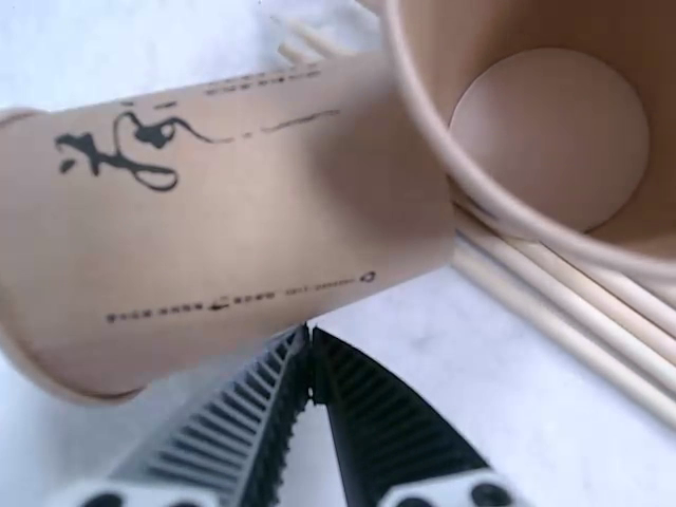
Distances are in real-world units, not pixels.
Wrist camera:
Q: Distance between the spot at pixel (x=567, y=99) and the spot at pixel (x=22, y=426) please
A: Just about 7.7 inches.
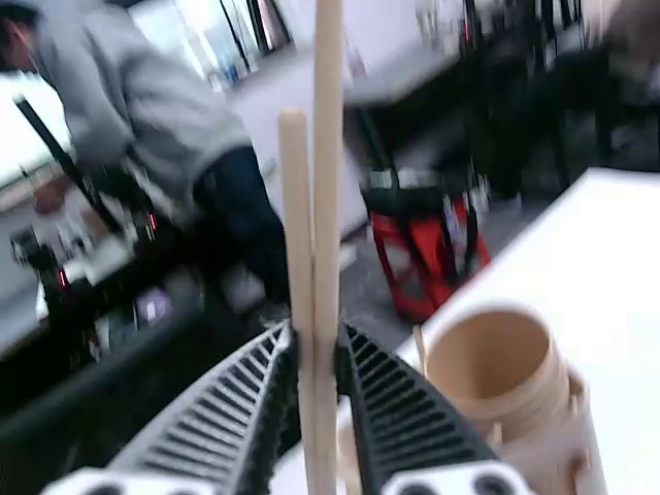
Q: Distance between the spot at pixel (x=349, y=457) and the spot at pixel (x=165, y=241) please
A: Just about 43.1 inches.
